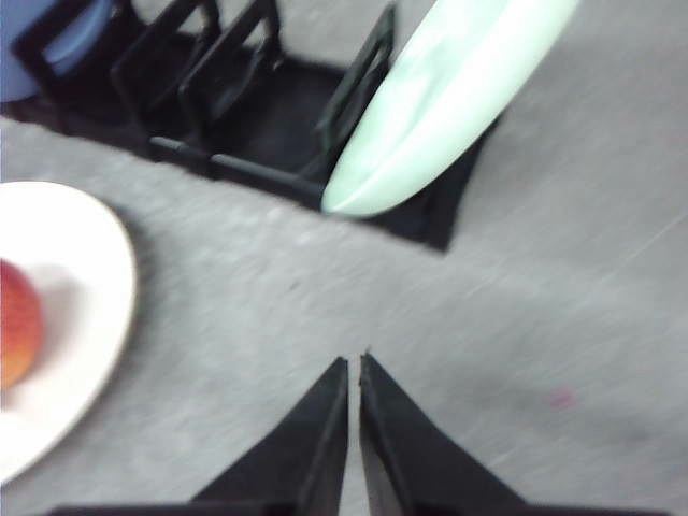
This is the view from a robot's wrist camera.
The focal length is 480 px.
[request] Depth to pixel (430, 241), please. Answer in cm. Answer in JSON.
[reply] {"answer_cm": 28.8}
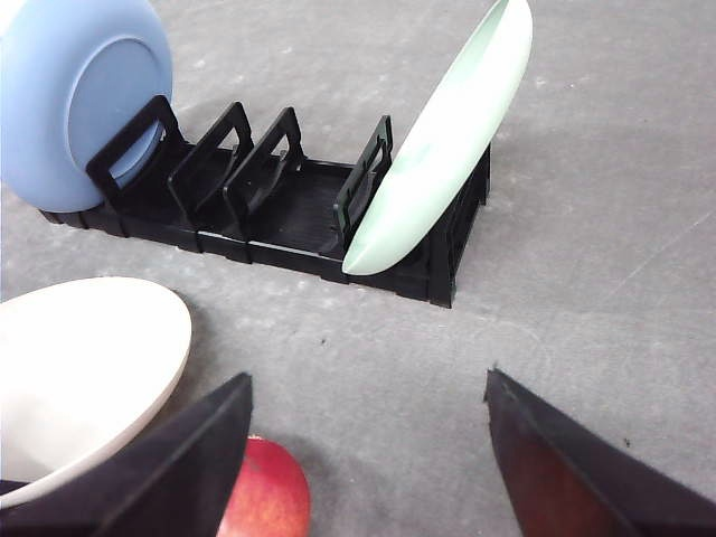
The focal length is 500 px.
[request] Depth to the pomegranate at pixel (270, 492), please. Answer in cm. Answer in JSON.
[reply] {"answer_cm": 23.5}
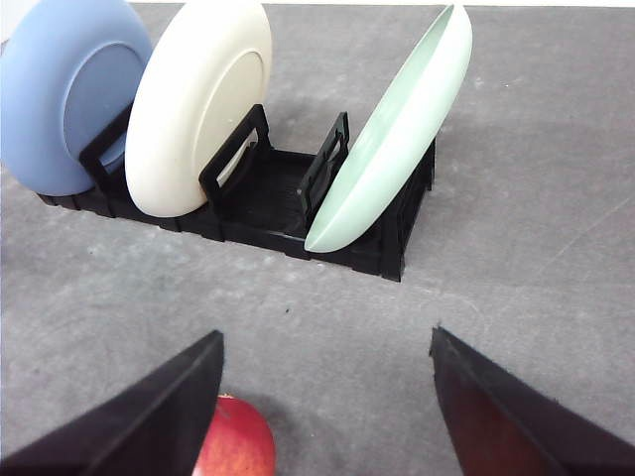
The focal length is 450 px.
[request] Depth to the plate at pixel (197, 104), please. Answer in cm. Answer in JSON.
[reply] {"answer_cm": 31.3}
